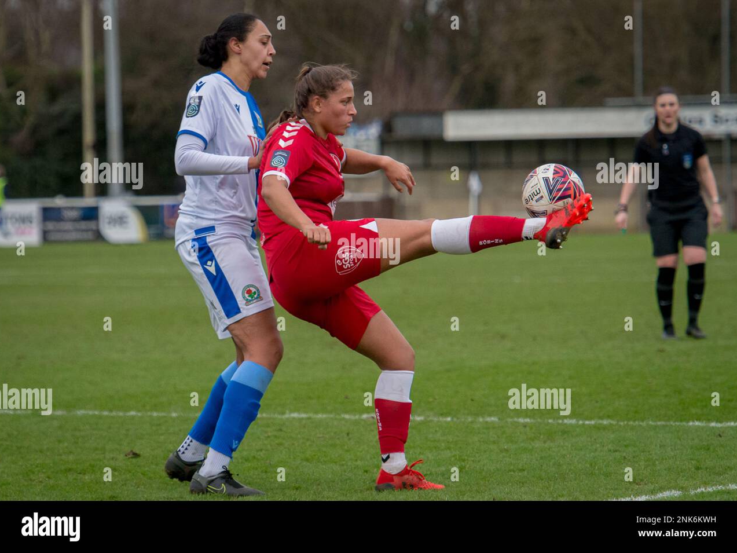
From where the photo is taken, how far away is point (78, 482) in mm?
10672

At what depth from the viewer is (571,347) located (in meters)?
19.7

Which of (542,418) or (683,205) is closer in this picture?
(542,418)

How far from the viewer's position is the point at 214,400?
1069cm

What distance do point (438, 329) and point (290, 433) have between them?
9991 millimetres

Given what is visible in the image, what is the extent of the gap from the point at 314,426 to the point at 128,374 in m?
4.76

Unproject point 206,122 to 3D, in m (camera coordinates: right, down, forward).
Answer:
(-0.80, -0.76, 10.02)

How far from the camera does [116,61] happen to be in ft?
219

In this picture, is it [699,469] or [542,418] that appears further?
[542,418]

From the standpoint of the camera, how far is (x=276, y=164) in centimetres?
919

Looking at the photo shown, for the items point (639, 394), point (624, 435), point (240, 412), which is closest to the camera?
point (240, 412)

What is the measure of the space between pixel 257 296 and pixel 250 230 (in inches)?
23.2

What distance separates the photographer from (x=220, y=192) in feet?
33.7

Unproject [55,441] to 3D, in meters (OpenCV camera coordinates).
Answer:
(-1.98, 1.04, 12.84)

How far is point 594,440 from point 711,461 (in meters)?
1.40

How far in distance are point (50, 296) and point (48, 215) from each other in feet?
99.2

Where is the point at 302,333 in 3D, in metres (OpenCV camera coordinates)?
(-0.77, 0.66, 23.61)

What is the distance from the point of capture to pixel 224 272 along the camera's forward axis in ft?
33.1

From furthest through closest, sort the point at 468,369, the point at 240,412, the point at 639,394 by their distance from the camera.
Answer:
the point at 468,369, the point at 639,394, the point at 240,412

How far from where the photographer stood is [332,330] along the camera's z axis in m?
9.92

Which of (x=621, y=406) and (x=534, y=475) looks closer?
(x=534, y=475)

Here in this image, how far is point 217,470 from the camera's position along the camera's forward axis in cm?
988

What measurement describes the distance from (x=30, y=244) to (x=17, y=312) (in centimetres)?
3353
